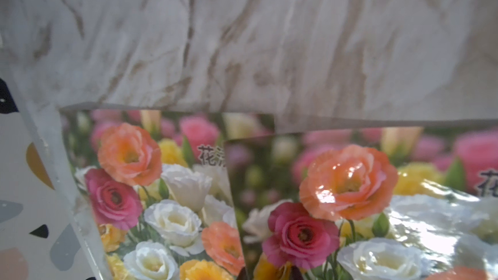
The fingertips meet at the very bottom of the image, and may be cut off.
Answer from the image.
Input: How close are the fingertips to the multicoloured-flower seed packet at (408, 217), distance-wise? Tell me briefly.
Output: Approximately 6.5cm.
